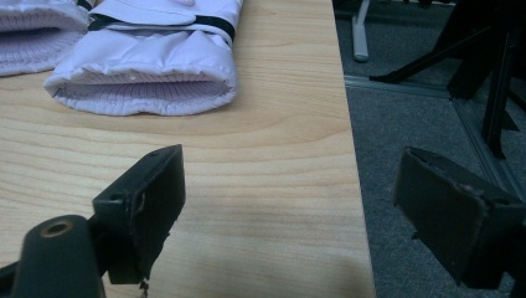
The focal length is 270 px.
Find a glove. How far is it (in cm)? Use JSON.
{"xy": [150, 65], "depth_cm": 15.4}
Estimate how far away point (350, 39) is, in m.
1.530
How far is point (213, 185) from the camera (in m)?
0.137
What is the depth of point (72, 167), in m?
0.144
